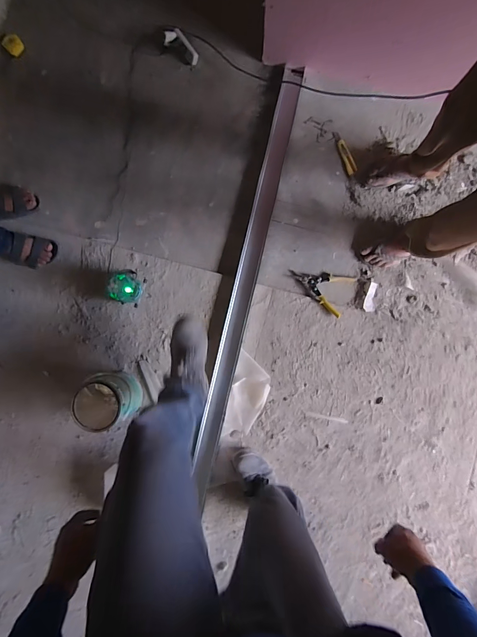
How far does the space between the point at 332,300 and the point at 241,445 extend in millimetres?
625

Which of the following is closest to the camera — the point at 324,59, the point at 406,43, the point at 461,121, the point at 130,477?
the point at 130,477

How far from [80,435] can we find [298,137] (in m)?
1.37

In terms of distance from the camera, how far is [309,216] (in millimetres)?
1235

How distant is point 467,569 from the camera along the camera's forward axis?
1174 mm

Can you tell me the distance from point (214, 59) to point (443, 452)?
1.70 meters

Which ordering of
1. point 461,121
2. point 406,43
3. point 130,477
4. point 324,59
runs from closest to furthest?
point 130,477
point 461,121
point 406,43
point 324,59

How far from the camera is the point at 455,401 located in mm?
1182

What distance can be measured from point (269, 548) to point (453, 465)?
92.4 centimetres

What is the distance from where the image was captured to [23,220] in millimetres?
1248

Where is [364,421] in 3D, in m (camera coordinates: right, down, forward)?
(0.452, 0.369, 1.192)

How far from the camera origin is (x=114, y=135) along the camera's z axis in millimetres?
1282

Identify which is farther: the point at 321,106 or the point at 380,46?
the point at 321,106

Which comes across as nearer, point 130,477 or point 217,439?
point 130,477

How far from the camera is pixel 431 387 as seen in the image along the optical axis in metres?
1.19

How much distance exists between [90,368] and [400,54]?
1.54 m

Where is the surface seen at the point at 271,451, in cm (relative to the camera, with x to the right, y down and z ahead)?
(11.9, 48.0, 120.4)

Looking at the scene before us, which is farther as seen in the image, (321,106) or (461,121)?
(321,106)

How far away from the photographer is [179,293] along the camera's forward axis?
1231mm

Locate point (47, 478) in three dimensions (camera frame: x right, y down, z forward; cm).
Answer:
(-70.7, 59.1, 123.8)

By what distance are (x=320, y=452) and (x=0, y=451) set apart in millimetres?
1176

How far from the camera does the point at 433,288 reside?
1203 millimetres

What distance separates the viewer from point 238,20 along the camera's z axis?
1307 millimetres
